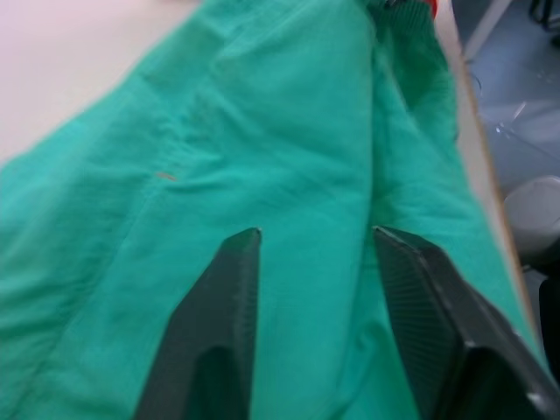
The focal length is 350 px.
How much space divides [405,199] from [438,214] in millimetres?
15

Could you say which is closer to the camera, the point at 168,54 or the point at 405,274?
the point at 405,274

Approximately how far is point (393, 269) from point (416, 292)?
0.046ft

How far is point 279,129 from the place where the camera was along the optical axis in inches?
6.16

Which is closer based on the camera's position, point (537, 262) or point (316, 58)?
point (316, 58)

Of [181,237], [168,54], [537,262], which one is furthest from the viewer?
[537,262]

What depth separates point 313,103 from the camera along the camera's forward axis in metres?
0.159

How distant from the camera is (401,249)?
79 millimetres

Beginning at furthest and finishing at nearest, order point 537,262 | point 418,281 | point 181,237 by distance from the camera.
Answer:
point 537,262
point 181,237
point 418,281

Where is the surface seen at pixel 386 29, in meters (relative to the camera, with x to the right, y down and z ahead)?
(0.064, -0.107, 0.202)

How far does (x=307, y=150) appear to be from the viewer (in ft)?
0.500

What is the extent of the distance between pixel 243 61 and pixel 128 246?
0.348ft

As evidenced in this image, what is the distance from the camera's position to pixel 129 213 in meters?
0.145

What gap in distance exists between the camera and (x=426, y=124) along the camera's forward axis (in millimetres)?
176

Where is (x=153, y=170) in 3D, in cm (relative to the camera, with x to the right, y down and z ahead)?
(-5.5, -1.7, 15.2)

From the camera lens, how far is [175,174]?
0.148m

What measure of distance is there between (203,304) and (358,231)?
93 millimetres

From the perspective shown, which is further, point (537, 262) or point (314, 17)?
point (537, 262)

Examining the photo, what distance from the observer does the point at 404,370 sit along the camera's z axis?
0.077 m

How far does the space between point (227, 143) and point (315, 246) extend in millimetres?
61

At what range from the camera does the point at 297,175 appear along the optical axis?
0.148 metres

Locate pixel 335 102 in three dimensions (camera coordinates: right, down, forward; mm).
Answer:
(27, -50, 160)

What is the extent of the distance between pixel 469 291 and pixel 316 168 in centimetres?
9.3
